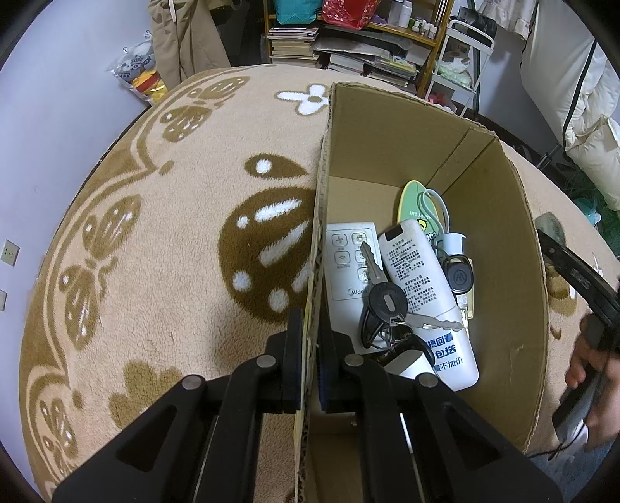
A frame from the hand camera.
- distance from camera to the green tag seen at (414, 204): 0.207 m.
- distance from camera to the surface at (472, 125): 0.135 m.
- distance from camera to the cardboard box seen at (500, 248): 0.138 m.
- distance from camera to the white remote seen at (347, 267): 0.183 m.
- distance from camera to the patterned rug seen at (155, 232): 0.207 m.
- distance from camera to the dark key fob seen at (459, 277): 0.157 m.
